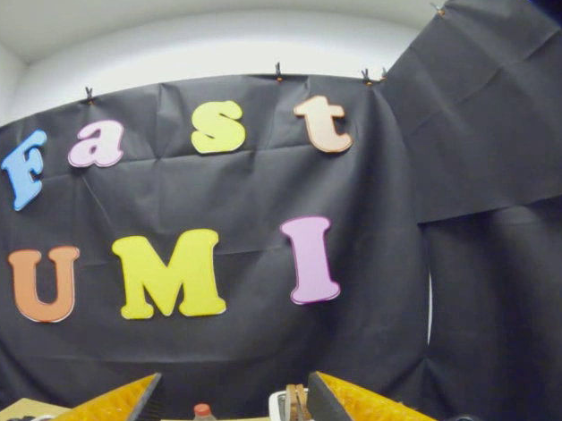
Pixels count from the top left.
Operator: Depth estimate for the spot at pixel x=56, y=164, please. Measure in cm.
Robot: 82.8 centimetres from the camera.
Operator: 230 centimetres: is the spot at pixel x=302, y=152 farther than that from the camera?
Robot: no
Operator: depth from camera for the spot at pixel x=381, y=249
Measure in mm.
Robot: Its depth is about 901 millimetres.
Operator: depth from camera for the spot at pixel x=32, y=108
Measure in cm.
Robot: It's 100.7 centimetres away.
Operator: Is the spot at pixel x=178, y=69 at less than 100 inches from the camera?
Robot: yes
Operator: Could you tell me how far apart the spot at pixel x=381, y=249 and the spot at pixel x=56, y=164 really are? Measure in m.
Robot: About 1.212 metres apart.
